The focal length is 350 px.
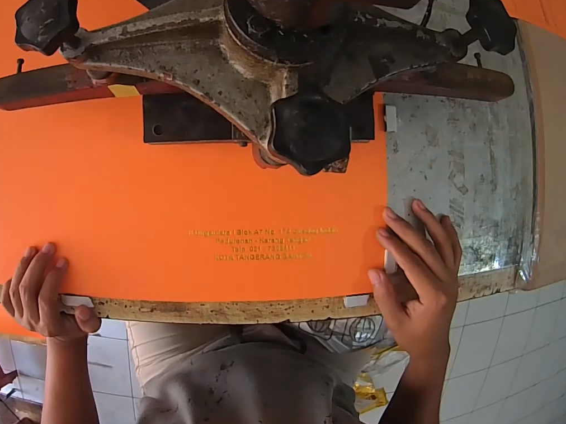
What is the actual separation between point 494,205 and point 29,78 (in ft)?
1.641

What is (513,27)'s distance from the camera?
147 millimetres

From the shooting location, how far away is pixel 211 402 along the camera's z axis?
32.2 centimetres

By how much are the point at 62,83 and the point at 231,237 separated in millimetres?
200

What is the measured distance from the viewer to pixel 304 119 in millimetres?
131

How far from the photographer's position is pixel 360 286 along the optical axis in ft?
1.139

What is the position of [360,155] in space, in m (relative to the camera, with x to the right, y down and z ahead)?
(0.077, -0.053, 0.330)

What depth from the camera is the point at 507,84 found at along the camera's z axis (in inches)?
10.59

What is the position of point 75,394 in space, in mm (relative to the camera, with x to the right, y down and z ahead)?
(-254, 250, 345)

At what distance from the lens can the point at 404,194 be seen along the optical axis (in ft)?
1.132

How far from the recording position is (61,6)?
0.361ft

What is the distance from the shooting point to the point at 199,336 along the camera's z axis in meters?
0.552

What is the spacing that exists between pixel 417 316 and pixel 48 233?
381 millimetres

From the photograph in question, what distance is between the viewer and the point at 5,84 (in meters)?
0.199

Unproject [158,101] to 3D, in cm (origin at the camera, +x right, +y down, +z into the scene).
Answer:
(-10.1, -9.1, 26.0)
